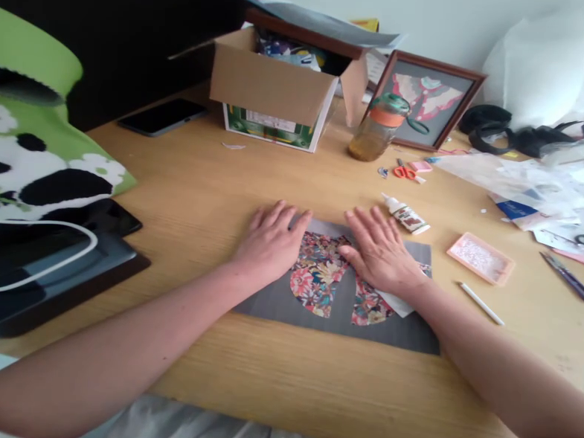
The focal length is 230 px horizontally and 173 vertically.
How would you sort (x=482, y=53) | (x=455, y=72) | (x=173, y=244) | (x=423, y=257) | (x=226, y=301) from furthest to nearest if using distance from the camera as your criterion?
(x=482, y=53) > (x=455, y=72) > (x=423, y=257) > (x=173, y=244) > (x=226, y=301)

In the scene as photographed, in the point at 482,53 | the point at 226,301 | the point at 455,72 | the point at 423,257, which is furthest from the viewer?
the point at 482,53

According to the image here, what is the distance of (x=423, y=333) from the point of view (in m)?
0.282

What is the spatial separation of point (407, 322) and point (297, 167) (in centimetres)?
38.3

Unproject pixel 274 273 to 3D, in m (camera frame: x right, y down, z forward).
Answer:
(-0.019, 0.085, 0.279)

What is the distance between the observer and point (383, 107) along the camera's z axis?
390 mm

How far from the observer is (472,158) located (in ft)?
1.892

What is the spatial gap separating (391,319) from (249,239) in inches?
8.87

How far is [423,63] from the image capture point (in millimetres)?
464

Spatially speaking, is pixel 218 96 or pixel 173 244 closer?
pixel 173 244

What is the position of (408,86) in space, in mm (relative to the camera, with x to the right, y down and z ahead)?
(263, -398, 496)

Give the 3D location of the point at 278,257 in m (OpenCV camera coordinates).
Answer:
(-0.015, 0.061, 0.281)

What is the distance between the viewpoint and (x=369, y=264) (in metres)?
0.308

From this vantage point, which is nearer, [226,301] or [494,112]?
[226,301]

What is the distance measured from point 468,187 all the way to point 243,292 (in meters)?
0.553

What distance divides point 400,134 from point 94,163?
60.9 centimetres

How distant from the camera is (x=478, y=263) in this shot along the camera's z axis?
1.198ft

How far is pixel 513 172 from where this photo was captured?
566mm

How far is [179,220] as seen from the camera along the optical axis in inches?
13.82

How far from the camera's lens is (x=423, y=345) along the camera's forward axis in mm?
273

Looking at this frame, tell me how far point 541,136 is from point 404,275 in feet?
2.688

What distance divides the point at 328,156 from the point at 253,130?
16.8 centimetres
